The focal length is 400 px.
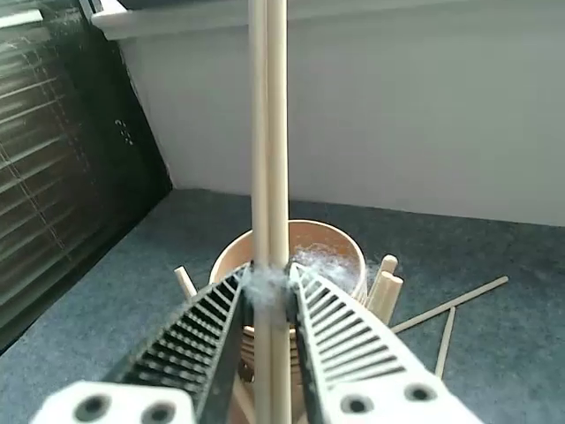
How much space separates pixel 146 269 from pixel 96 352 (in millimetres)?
114

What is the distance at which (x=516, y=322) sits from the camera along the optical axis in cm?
37.4

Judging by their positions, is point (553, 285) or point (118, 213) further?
point (118, 213)

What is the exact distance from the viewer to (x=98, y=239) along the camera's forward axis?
55.3 cm

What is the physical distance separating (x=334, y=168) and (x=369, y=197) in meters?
0.06

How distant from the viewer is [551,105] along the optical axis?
388mm

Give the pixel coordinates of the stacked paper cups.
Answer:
(309,256)

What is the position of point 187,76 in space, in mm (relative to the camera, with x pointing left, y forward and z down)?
(112, 514, -167)

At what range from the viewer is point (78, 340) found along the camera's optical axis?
1.375ft

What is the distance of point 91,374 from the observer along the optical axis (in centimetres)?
38.5

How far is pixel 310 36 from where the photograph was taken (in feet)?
1.40

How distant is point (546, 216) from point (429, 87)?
20.3cm

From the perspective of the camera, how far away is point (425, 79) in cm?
41.6

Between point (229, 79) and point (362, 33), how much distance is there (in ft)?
0.56

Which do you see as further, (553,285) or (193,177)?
(193,177)

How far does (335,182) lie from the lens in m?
0.53

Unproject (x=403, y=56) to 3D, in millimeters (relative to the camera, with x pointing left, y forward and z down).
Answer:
(-130, 410, -152)
